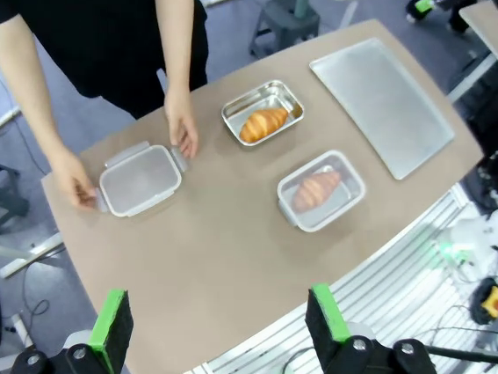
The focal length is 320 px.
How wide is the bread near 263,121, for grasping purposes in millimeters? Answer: Roughly 65mm.
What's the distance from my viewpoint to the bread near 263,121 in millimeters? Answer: Roughly 731mm.
